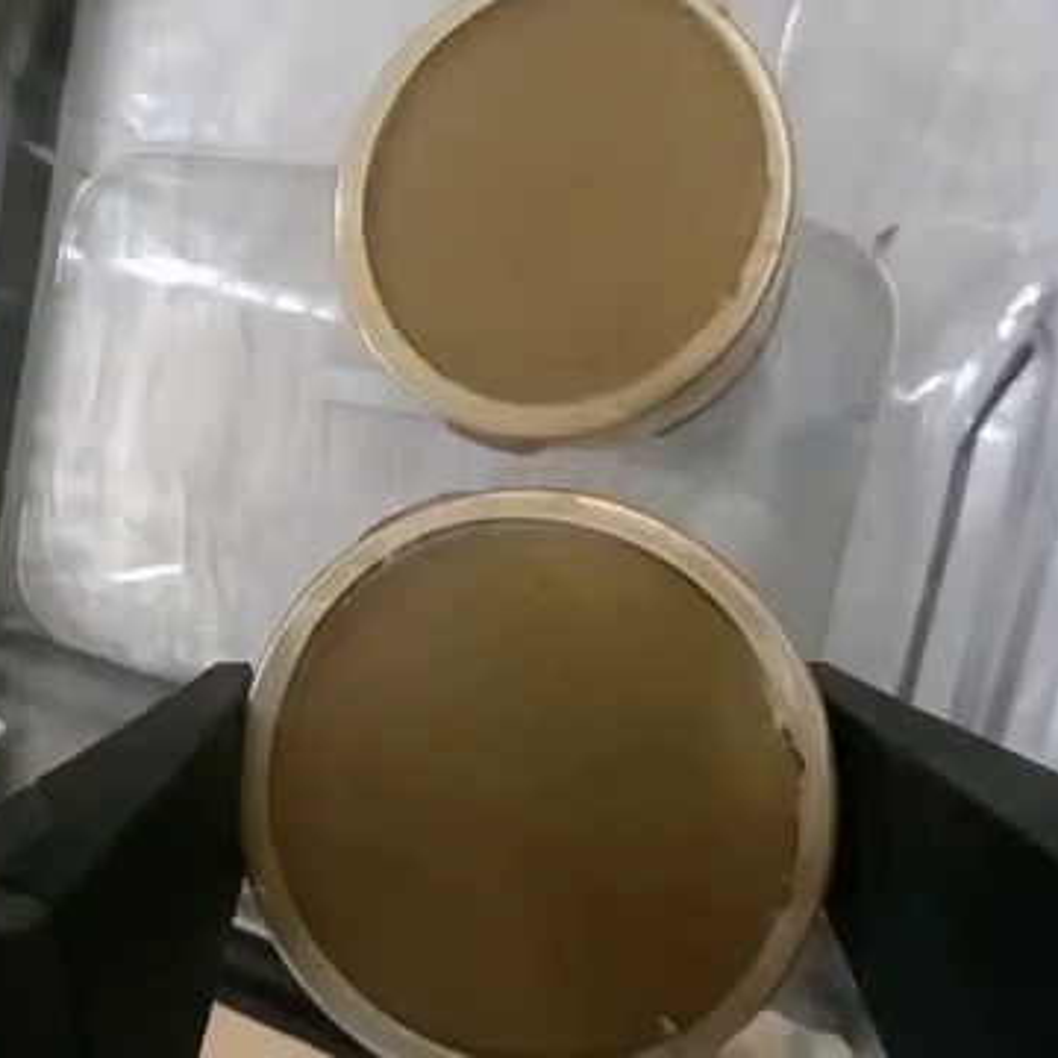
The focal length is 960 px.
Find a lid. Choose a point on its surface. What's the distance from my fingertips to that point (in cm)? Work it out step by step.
Where the fingertips would meet: pixel (526, 705), depth ≈ 11.0 cm
Lid: pixel (524, 771), depth ≈ 9.0 cm
Forward = object depth − fingertip depth = 9.0 − 11.0 = -2.0 cm
Right of the fingertips ≈ -0.2 cm
Down from the fingertips ≈ 0.3 cm
Straight-line distance = √(forward² + right² + down²) = √((-2.0)² + (-0.2)² + 0.3²) = 2.0 cm
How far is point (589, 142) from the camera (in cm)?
12.0
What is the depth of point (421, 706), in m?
0.092
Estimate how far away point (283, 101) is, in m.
0.257
